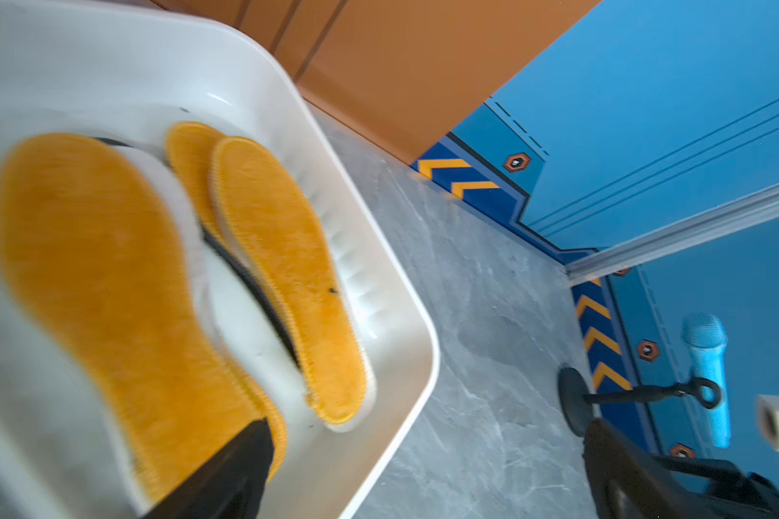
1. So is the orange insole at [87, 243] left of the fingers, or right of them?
left
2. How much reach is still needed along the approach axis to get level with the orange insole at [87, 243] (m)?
0.108 meters
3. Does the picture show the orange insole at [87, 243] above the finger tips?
yes
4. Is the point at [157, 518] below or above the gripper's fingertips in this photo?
below
